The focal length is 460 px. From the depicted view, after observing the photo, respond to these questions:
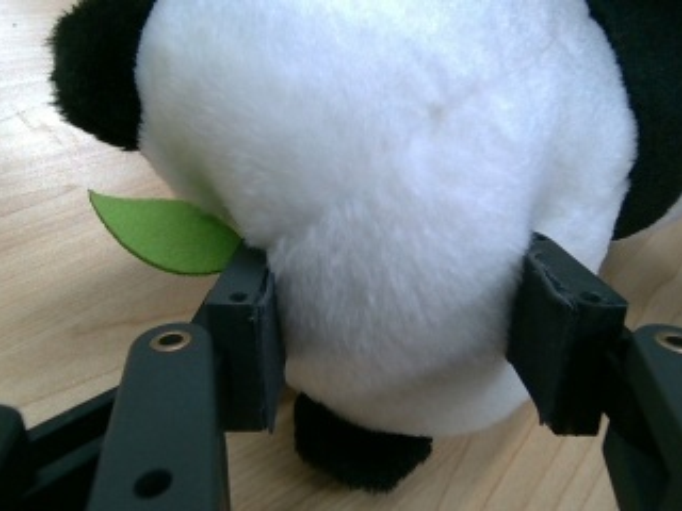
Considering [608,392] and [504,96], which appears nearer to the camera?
[608,392]

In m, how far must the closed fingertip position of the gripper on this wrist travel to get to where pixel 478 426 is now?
0.045

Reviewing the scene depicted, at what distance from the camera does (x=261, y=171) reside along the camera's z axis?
0.095 metres

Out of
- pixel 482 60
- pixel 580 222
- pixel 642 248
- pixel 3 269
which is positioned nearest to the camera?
pixel 482 60

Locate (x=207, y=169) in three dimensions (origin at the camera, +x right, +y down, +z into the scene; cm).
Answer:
(-2.9, -1.9, 10.2)

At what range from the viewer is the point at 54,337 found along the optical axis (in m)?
0.130

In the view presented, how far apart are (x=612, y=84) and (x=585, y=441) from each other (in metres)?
0.110

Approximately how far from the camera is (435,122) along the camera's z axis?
9.0 cm

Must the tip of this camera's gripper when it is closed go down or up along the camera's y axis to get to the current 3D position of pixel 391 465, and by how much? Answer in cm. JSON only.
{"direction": "down", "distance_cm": 4.7}

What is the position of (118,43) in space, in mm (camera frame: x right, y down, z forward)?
(-50, -48, 104)

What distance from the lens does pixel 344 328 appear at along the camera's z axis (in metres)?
0.100

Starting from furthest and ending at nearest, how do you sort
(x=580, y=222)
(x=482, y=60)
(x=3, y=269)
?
(x=3, y=269) > (x=580, y=222) > (x=482, y=60)

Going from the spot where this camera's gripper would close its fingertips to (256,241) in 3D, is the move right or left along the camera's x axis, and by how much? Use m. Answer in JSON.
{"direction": "left", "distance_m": 0.027}

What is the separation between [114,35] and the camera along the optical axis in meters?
0.104

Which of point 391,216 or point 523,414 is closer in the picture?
point 391,216

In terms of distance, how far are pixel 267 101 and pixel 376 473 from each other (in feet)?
0.303

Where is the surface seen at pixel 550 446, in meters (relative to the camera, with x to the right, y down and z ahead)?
(0.066, 0.060, 0.145)

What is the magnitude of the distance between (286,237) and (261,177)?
0.014 m

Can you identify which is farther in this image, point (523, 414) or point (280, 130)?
point (523, 414)

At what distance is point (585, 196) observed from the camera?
0.365 feet

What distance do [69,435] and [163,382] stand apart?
1.8 centimetres

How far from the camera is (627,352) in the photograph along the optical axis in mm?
68

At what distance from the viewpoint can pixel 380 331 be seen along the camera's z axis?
0.098 meters

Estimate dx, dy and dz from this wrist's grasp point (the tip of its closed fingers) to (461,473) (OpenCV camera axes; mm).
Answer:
(24, 55, 18)

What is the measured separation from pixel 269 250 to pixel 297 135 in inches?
0.91

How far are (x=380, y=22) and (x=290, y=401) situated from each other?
4.05 inches

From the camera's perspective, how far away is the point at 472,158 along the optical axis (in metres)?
0.092
